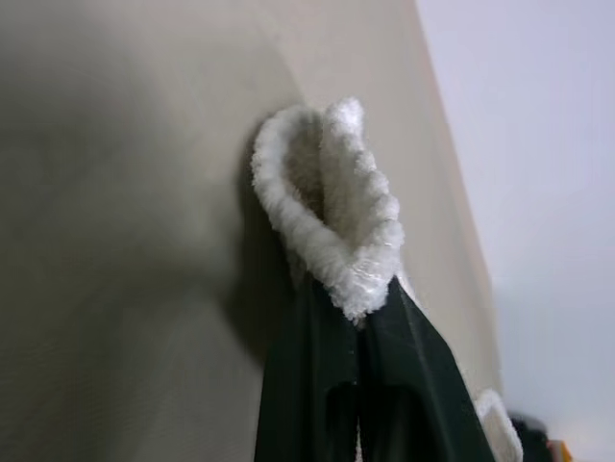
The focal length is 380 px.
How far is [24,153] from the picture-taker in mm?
67

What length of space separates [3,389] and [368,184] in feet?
0.27

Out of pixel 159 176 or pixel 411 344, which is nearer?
pixel 411 344

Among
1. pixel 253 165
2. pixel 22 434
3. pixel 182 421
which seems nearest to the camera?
pixel 22 434

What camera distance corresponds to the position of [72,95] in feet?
0.25

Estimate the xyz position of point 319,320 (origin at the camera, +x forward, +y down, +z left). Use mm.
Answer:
(64, 15, -2)

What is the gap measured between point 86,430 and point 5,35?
7.4 cm

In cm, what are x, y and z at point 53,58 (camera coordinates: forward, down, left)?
(7.4, -3.5, 5.1)

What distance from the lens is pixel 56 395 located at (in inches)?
2.60

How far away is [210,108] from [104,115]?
0.110 ft

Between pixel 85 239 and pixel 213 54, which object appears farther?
pixel 213 54

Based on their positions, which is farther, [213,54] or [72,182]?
[213,54]

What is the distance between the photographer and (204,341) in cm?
9.2

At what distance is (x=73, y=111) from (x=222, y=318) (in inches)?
2.27

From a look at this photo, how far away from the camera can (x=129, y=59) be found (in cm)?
8.9

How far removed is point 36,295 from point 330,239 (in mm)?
55

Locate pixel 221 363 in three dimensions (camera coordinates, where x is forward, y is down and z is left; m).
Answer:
(0.095, 0.033, 0.022)

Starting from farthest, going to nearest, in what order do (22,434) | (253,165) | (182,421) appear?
1. (253,165)
2. (182,421)
3. (22,434)

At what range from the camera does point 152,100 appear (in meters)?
0.09

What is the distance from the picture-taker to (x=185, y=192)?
0.10 m

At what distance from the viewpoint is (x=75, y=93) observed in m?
0.08

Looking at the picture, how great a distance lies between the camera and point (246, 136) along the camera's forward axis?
11.9 cm

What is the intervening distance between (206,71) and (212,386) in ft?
0.29
